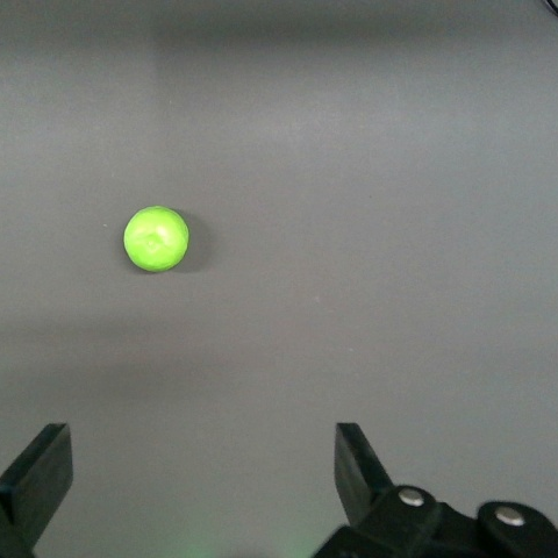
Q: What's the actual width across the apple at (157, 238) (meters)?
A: 0.076
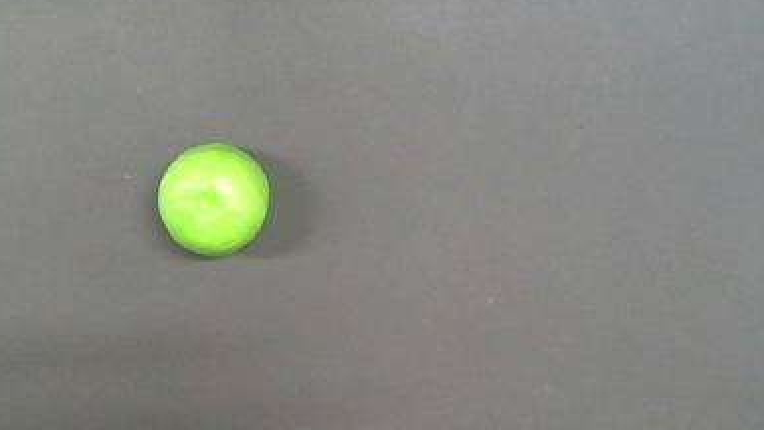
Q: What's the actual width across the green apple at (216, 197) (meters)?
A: 0.075
